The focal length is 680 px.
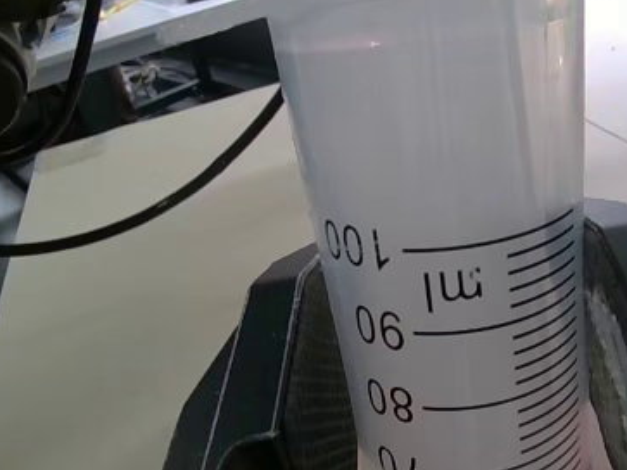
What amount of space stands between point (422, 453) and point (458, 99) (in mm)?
41

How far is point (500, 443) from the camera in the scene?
0.254 feet

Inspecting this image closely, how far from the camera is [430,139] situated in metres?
0.067

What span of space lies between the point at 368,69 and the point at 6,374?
30.6 centimetres

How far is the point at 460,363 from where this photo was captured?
0.241ft

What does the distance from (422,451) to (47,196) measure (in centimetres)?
50.3

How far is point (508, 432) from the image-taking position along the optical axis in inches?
3.03

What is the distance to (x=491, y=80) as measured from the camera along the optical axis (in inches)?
2.58

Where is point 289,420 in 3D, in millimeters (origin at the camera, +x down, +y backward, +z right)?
(17, -63, -2)

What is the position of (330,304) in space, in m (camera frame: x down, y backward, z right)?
(0.008, -0.082, 0.002)

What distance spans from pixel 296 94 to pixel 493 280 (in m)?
0.029

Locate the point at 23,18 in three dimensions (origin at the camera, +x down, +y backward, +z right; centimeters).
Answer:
(-8.0, -26.2, -10.6)

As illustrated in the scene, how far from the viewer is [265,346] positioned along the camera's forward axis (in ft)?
0.235

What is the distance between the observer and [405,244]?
7.0 cm

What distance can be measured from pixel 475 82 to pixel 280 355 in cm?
3.3

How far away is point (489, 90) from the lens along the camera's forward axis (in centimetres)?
6.6

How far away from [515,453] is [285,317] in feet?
0.103

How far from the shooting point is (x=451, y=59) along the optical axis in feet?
0.214
